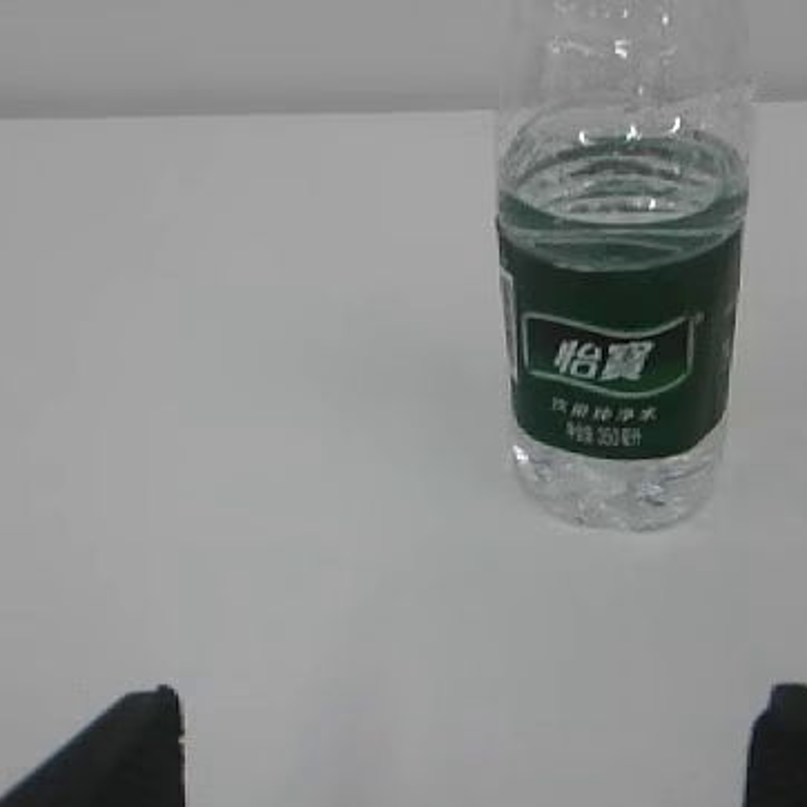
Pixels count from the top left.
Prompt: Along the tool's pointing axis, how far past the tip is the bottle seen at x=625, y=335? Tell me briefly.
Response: That'd be 5.8 inches.

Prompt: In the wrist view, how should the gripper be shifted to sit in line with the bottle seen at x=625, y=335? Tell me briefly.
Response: Roughly 1.7 inches right and 0.1 inches up.

